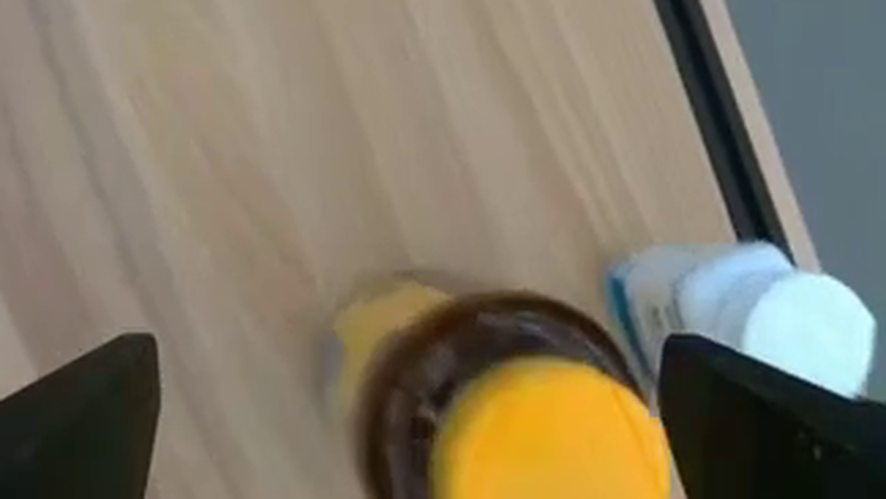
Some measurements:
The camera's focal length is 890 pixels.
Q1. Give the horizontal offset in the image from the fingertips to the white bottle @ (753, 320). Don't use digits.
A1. right ten centimetres

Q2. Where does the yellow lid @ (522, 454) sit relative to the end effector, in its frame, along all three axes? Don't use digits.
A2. right two centimetres / down five centimetres / forward five centimetres

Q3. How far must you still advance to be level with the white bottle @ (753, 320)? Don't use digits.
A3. twelve centimetres

